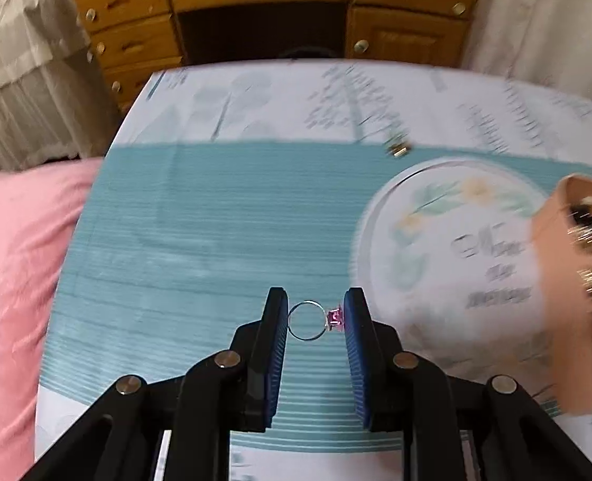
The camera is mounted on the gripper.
range to the point at 236,160	25.8 centimetres
depth to the point at 339,244	21.6 centimetres
camera-nearest of the point at 387,174 and the point at 334,261	the point at 334,261
distance from the point at 236,160 to the point at 385,419	23.0 centimetres
more remote of the point at 385,419 and the point at 240,216	the point at 240,216
the point at 339,244 to the point at 334,261 dist	1.3 centimetres
